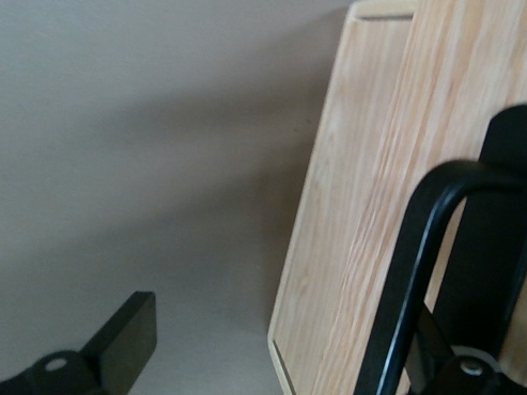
range to the handle at pixel (420, 280) from gripper tips:
6.2cm
